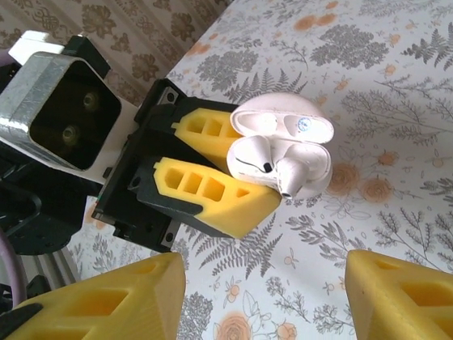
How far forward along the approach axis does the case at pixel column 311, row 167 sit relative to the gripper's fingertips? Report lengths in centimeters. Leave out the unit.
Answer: 5.3
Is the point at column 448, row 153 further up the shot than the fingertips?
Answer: yes
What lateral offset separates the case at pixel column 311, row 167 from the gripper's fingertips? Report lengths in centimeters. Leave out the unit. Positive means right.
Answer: +2.2
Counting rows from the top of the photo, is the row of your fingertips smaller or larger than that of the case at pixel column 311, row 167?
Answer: larger
